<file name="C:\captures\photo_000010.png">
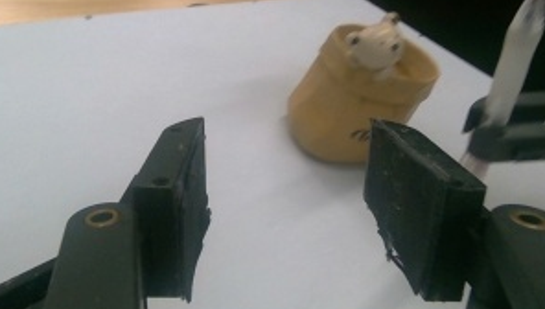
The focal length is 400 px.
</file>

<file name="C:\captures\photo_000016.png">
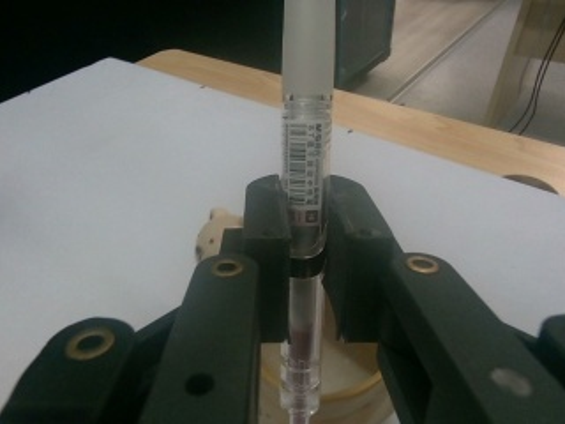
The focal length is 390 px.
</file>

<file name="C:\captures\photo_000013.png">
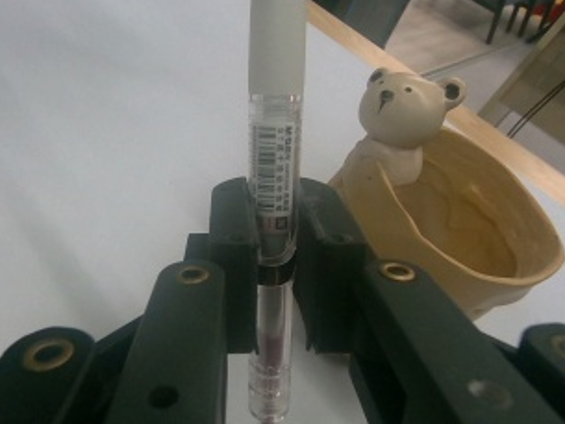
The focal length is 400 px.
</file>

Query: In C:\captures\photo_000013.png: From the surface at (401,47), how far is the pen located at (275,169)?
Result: roughly 252.8 centimetres
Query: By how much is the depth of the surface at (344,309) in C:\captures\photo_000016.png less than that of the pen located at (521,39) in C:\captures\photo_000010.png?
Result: 9.1 centimetres
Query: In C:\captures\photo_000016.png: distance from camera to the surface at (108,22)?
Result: roughly 75.5 centimetres
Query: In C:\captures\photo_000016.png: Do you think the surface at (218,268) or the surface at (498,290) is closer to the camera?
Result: the surface at (218,268)
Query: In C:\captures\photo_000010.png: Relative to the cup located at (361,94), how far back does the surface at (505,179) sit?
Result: roughly 9.6 centimetres
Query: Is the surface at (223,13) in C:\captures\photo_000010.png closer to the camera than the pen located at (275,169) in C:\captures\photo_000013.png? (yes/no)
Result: no
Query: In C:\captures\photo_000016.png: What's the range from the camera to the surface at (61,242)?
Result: roughly 28.3 centimetres
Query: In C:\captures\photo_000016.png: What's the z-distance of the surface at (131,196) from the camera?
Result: roughly 31.7 centimetres
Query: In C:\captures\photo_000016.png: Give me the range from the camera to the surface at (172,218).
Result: roughly 29.5 centimetres
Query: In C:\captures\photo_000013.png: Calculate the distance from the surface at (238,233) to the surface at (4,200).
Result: roughly 15.0 centimetres
